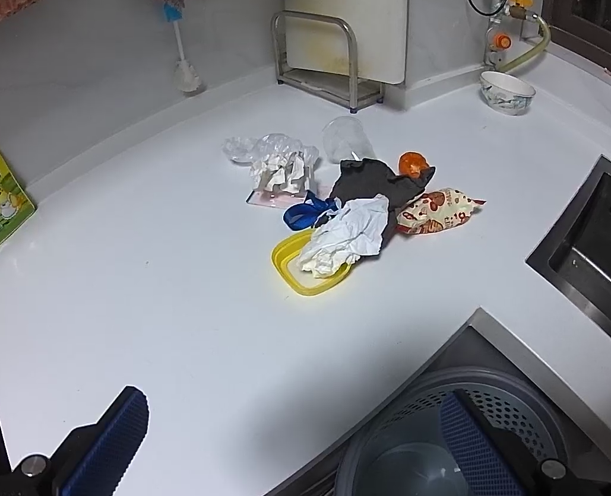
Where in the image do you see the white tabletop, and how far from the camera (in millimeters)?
(175, 306), 349 millimeters

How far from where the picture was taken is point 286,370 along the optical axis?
0.298m

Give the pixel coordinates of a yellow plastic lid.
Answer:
(288, 270)

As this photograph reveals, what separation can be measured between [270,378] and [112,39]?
56.0 centimetres

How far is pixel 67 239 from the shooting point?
0.436m

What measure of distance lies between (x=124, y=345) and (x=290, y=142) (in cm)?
31.9

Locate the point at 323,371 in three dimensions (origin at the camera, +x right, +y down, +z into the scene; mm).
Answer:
(16, 104, 296)

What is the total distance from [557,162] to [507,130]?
109mm

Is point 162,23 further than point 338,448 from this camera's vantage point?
Yes

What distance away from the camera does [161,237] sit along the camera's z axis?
0.420m

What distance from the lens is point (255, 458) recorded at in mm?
247

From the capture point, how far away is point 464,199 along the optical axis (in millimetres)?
398

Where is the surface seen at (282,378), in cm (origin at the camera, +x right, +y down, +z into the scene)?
(-1.9, 11.0, 29.3)

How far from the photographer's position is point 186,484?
0.231m

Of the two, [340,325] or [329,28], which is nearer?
[340,325]

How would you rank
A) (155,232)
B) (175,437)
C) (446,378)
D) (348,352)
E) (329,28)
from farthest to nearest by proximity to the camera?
(329,28)
(155,232)
(446,378)
(348,352)
(175,437)

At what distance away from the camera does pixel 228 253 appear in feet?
1.292

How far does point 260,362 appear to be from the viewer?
304 mm

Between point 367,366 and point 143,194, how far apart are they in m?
0.387
